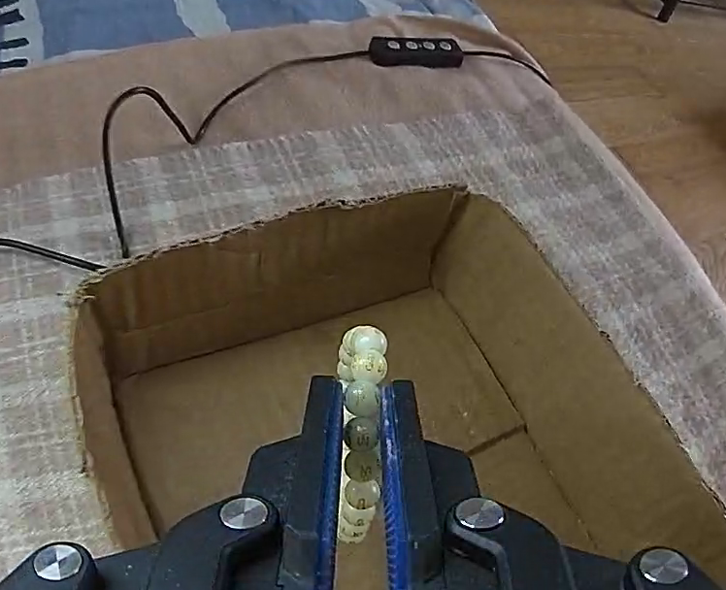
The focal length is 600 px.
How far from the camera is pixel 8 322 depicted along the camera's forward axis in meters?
0.227

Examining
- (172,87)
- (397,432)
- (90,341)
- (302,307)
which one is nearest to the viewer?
(397,432)

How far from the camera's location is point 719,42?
4.680ft

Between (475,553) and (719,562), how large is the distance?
16.6 centimetres

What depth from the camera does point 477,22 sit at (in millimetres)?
475

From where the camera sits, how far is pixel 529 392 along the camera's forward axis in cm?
24.2

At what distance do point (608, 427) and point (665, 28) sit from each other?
155.2 cm

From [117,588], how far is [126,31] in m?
0.407

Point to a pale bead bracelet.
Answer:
(361,409)

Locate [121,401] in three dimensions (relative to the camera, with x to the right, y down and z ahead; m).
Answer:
(-0.092, 0.042, 0.216)

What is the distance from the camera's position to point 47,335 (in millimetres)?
229

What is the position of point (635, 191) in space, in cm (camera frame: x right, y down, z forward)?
(18.3, -6.7, 36.9)

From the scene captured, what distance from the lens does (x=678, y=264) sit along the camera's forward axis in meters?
0.317

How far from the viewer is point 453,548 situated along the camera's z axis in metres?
0.077

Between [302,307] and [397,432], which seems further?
[302,307]

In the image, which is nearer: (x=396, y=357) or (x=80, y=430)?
(x=80, y=430)

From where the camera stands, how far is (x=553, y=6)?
1.250m

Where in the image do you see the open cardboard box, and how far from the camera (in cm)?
[181,264], 19.6 cm

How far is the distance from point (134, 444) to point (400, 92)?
267 millimetres
